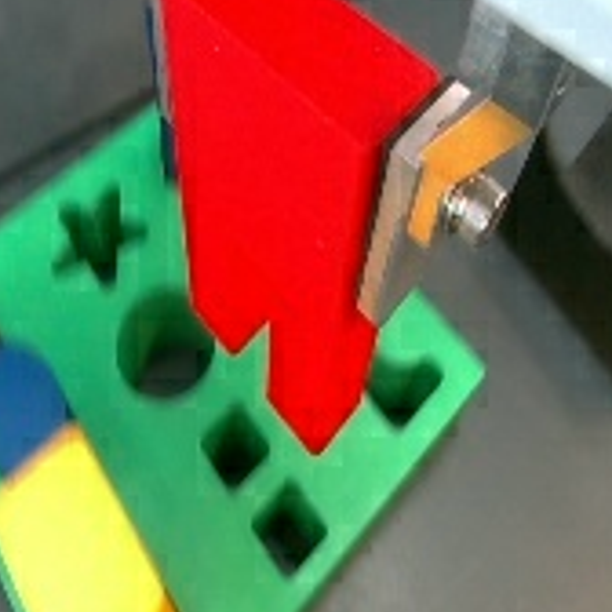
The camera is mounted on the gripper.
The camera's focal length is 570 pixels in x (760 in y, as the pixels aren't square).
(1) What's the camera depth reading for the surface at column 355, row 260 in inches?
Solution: 5.1 in
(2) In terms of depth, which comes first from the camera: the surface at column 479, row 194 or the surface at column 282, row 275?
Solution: the surface at column 479, row 194
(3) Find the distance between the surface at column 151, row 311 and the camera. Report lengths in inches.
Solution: 12.5 in
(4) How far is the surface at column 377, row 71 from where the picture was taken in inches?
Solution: 4.7 in
